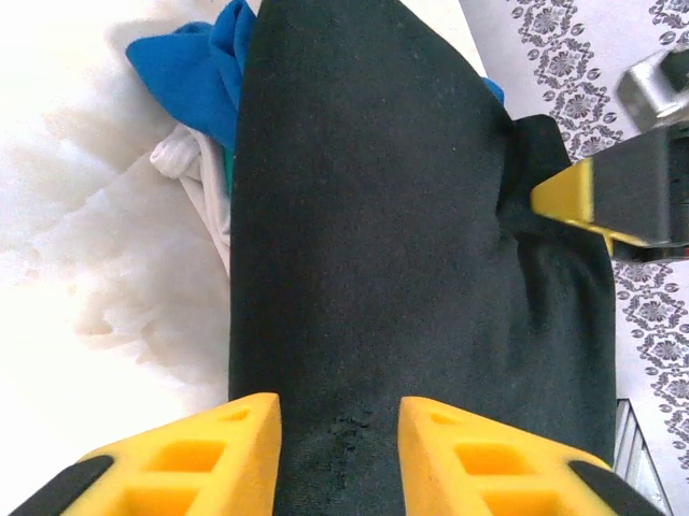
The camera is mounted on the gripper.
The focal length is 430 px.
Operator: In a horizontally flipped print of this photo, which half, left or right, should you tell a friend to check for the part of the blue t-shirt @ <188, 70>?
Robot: Right.
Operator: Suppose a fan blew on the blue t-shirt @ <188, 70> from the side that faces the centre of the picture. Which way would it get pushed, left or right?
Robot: Left.
